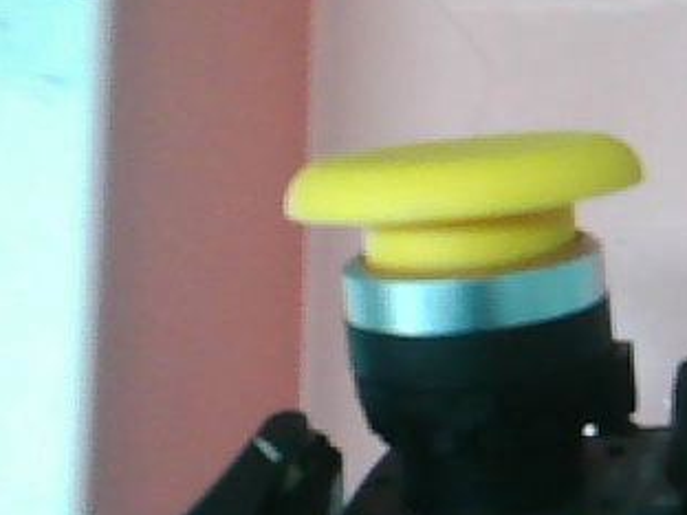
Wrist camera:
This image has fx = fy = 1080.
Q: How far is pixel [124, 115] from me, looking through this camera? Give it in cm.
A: Estimated at 23.8 centimetres.
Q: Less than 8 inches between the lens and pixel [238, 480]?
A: Yes
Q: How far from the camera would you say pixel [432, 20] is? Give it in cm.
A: Somewhere near 32.7 centimetres.
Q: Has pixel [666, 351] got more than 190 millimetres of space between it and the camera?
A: Yes
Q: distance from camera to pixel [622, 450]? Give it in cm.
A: 11.2 centimetres.
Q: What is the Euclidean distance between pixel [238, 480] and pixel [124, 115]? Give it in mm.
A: ~152 millimetres
